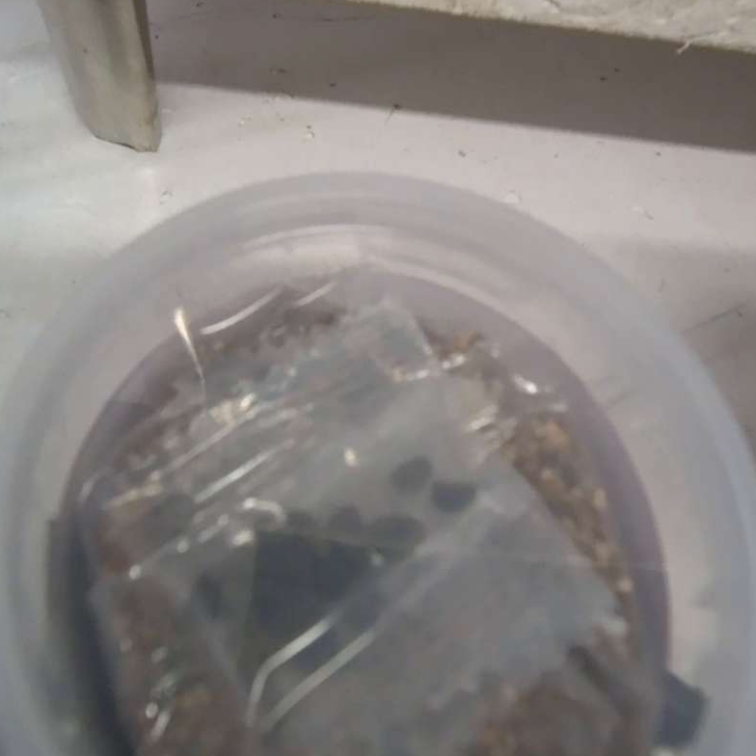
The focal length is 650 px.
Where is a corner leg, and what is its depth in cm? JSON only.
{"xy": [91, 1], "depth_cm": 13.3}
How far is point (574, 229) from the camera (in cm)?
16.3
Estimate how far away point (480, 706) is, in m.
0.052
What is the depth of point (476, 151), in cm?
17.2
